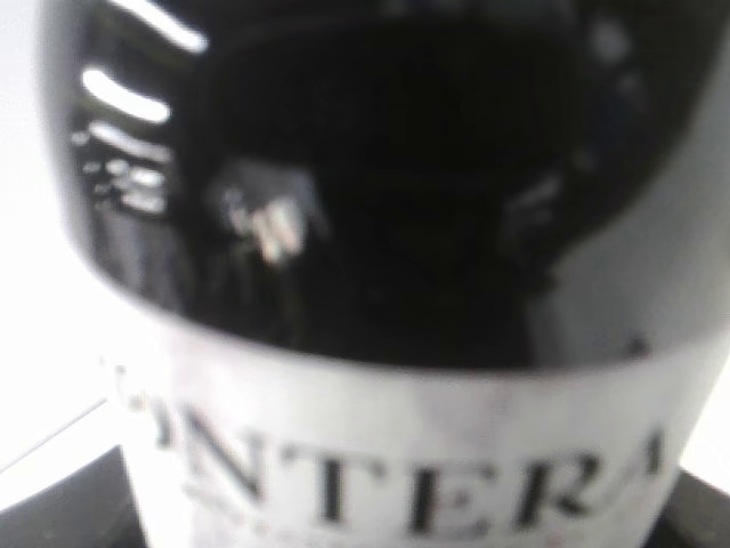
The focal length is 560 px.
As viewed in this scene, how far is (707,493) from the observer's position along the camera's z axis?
7.1cm

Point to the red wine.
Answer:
(388, 285)

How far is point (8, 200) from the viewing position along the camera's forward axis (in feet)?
1.284

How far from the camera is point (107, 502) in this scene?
0.240 ft

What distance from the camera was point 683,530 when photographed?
0.208ft

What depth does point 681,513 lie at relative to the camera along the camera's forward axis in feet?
0.223

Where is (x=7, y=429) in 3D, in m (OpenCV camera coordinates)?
(-0.287, 0.136, 0.448)

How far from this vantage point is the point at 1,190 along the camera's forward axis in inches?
15.40

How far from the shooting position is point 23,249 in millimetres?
406

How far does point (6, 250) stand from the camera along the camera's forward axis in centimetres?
41.0
